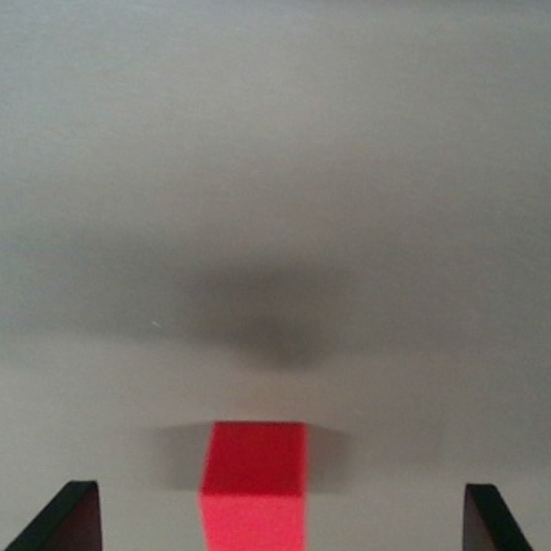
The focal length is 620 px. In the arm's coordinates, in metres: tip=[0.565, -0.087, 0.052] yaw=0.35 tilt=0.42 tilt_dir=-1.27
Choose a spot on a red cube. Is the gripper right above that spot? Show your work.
Red cube: pixel (257, 492)
Spot straight below the gripper: (295, 385)
Offset right in the picture ≈ -0.010 m
Offset up in the picture ≈ -0.020 m
Picture right, in the arm's axes = (cos(yaw), sin(yaw)) = (cos(0.35), sin(0.35)) = (0.939, 0.343)
Picture up, in the arm's axes = (-sin(yaw), cos(yaw)) = (-0.343, 0.939)
Move = offset right × picture right + offset up × picture up = -0.010 × (0.939, 0.343) + (-0.020) × (-0.343, 0.939) = (-0.003, -0.022) m
Target = tip + move = (0.565, -0.087) + (-0.003, -0.022) = (0.562, -0.109) m
Length of the move = √((-0.003)² + (-0.022)²) = 0.022 m
Lined up (within 0.02 m)? 0.022 ≥ 0.02, so no
